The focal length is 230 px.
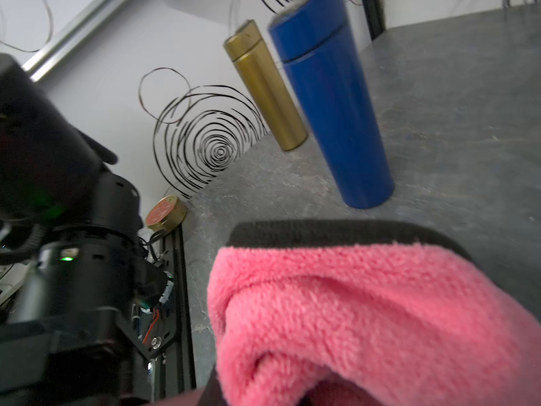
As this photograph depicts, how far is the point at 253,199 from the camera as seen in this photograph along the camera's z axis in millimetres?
446

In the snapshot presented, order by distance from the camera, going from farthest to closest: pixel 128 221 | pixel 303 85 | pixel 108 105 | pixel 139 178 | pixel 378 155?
pixel 139 178 > pixel 108 105 > pixel 378 155 > pixel 303 85 > pixel 128 221

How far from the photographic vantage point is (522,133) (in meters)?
0.26

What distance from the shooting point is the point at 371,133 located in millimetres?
246

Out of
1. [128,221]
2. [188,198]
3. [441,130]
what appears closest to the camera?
[128,221]

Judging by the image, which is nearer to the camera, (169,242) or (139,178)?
(169,242)

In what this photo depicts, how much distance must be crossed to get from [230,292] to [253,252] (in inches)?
0.53

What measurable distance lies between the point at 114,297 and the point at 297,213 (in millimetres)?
275

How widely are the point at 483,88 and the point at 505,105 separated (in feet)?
0.15

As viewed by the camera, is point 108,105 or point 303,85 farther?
point 108,105

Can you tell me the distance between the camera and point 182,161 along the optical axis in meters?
0.62

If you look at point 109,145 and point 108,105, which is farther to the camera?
point 109,145

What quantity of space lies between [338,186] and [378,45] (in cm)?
49.1

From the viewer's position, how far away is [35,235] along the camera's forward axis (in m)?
0.12

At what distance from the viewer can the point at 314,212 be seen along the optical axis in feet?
1.12

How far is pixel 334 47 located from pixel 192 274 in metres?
0.37

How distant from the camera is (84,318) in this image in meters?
0.08

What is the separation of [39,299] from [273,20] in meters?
0.24

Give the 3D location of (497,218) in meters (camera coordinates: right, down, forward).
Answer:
(0.208, 0.014, 0.225)

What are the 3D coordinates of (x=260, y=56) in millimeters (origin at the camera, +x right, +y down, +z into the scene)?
(-17, -228, 377)

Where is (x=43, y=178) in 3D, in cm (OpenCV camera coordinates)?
(-12.3, -1.2, 11.3)

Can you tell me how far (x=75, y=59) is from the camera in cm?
44.3

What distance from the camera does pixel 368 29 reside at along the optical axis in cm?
66.2
